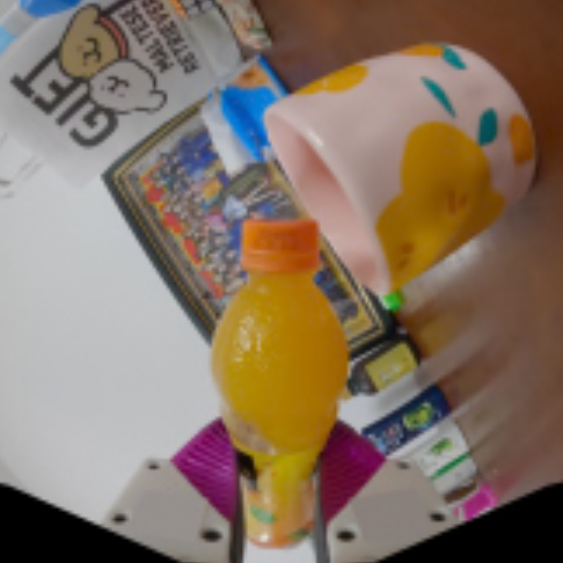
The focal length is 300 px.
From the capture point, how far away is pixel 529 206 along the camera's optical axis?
10.8 centimetres

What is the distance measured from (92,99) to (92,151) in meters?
0.099

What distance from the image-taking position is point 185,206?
1.862ft

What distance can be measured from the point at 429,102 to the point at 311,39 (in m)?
0.190

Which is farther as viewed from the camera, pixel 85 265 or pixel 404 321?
pixel 85 265

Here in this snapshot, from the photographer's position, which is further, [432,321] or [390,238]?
[432,321]

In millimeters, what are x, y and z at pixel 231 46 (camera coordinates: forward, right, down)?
(354, -76, -363)

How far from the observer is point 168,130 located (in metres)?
0.519

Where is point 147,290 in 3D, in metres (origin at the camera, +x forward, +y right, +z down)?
(0.656, -0.309, 0.017)

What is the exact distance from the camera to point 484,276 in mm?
189

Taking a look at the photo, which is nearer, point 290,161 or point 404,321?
point 290,161

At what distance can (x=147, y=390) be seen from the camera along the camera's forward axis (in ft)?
2.294

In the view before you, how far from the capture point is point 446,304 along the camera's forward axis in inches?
11.54

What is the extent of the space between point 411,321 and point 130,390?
69.8 centimetres

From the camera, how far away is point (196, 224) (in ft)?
1.881

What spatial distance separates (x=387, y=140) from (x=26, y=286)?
3.155 feet

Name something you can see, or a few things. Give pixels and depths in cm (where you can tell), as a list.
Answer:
- white cup [411,154]: 7.6 cm
- white table [29,328]: 66.7 cm
- orange drink bottle [279,356]

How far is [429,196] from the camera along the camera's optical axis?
80 millimetres
